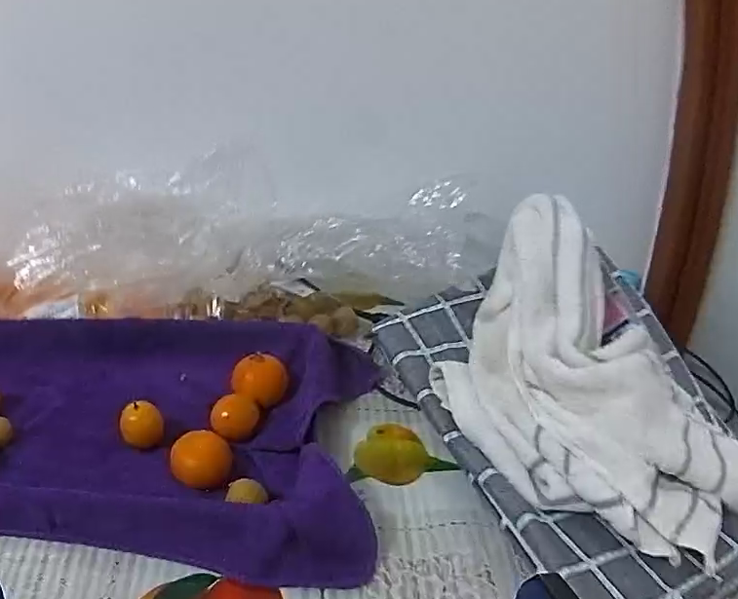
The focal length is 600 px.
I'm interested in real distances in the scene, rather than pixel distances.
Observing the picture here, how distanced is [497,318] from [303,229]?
172 mm

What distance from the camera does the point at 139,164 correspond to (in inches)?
21.60

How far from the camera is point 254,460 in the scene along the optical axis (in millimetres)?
382

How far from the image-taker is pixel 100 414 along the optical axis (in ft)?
1.352

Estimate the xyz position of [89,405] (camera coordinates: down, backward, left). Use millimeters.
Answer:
(78, -421, 214)

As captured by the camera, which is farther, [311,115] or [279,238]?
[311,115]

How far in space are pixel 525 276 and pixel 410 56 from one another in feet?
0.835

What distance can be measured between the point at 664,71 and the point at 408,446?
0.483 metres

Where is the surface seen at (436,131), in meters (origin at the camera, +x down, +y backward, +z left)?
(-0.164, -0.572, -0.069)

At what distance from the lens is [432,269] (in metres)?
0.497

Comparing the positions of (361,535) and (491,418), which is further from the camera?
(491,418)

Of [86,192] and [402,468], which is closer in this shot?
[402,468]

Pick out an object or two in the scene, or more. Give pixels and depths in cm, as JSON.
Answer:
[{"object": "purple towel", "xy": [93, 510], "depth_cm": 30.1}, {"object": "white towel", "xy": [570, 374], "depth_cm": 35.3}, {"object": "small pale fruit", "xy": [246, 491], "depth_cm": 32.8}, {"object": "grey checked cloth", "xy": [619, 549], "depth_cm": 30.9}]

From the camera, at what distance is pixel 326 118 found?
0.555 meters

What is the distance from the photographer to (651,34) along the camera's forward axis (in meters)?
0.541

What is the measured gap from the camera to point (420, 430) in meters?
0.437

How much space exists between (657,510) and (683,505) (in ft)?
0.073

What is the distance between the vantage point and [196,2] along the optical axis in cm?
48.9
